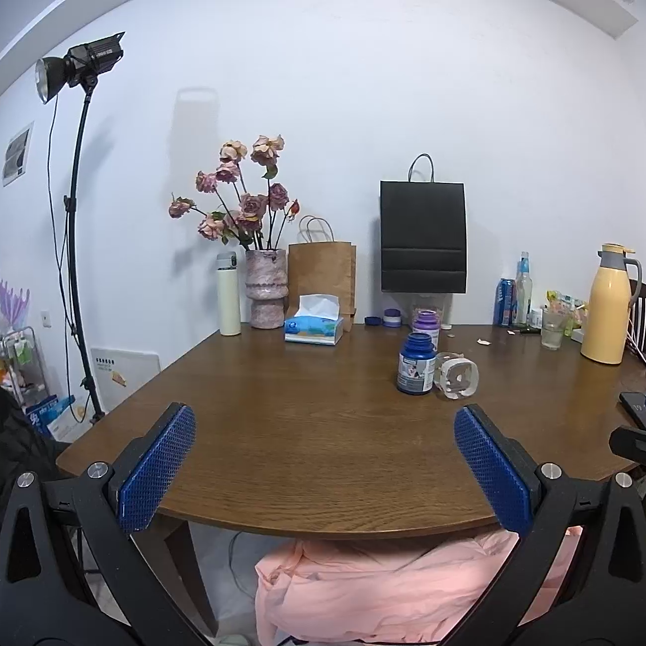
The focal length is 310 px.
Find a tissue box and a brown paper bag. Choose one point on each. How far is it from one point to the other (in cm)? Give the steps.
Tissue box: at (316, 330), depth ≈ 75.7 cm
Brown paper bag: at (319, 268), depth ≈ 90.2 cm
Difference across the image ≈ 17.8 cm
Depth difference = 90.2 − 75.7 = 14.5 cm
Straight-line distance = √(difference across the image² + depth difference²) = √(17.8² + 14.5²) = 23.0 cm
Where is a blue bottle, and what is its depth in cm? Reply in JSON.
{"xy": [418, 353], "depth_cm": 48.5}
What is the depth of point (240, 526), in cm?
23.0
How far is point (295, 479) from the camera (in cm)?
30.0
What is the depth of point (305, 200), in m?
0.921
